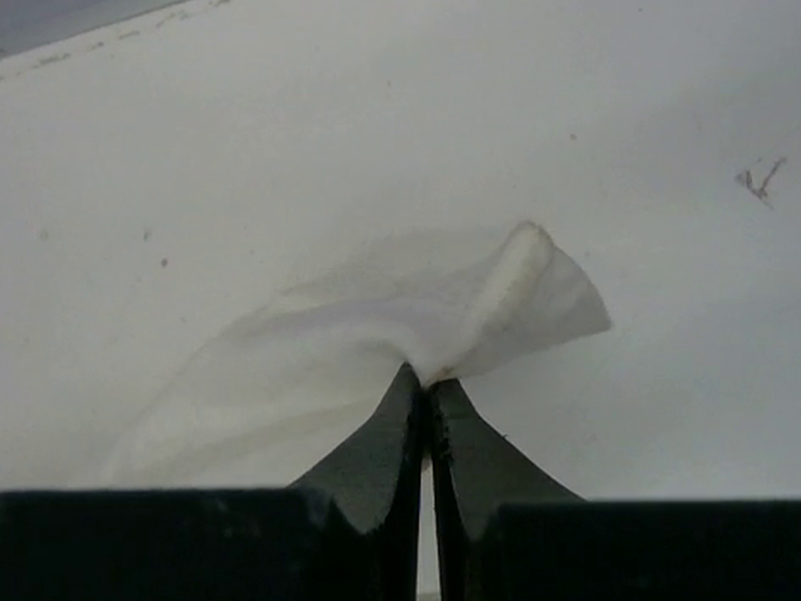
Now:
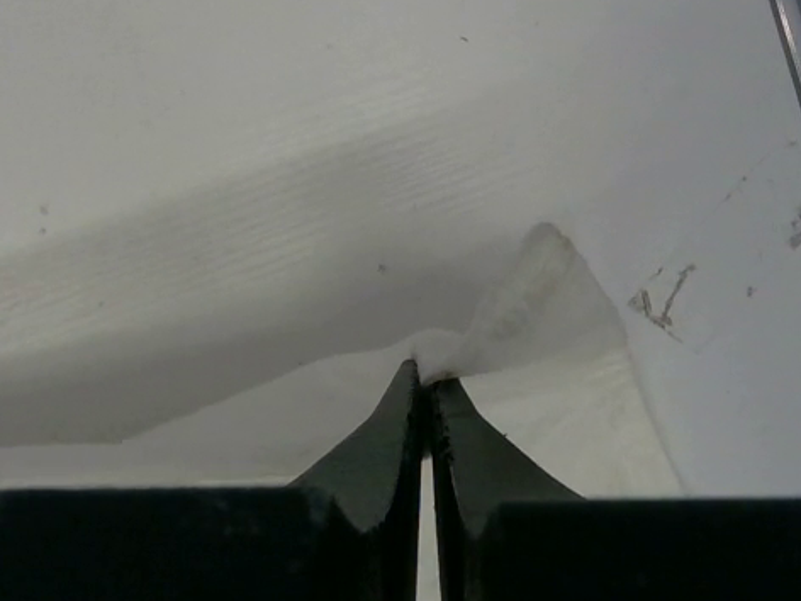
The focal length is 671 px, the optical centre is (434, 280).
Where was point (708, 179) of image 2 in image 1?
[799, 104]
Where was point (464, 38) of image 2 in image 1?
[639, 11]
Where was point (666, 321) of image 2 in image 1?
[763, 193]
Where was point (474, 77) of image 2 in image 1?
[643, 32]
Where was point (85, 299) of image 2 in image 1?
[402, 135]
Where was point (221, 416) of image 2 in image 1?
[463, 212]
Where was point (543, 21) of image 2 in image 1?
[690, 4]
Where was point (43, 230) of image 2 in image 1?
[388, 96]
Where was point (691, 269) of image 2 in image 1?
[783, 161]
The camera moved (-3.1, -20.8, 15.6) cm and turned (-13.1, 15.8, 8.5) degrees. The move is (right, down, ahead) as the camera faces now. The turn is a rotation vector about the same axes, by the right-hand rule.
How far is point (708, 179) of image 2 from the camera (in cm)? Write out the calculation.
Same point in image 1: (799, 104)
Lens distortion: small
With the camera's turn undone = (799, 104) rotated by (13.1, -15.8, -8.5) degrees = (568, -86)
Parallax in y = -86 − 179 = -265 px
Pixels from centre = -86 − 280 = -366 px
Depth = (focal length × move down − pixels from centre × move ahead) / parallax = (671 × (-20.8) − (-366) × 15.6) / (-265) = (-13956.8 − (-5709.6)) / (-265) = -8247.2 / (-265) = 31.1 cm
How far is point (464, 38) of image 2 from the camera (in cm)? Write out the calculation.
Same point in image 1: (639, 11)
Lens distortion: small
With the camera's turn undone = (639, 11) rotated by (13.1, -15.8, -8.5) degrees = (404, -191)
Parallax in y = -191 − 38 = -229 px
Pixels from centre = -191 − 280 = -471 px
Depth = (focal length × move down − pixels from centre × move ahead) / parallax = (671 × (-20.8) − (-471) × 15.6) / (-229) = (-13956.8 − (-7347.6)) / (-229) = -6609.2 / (-229) = 28.9 cm
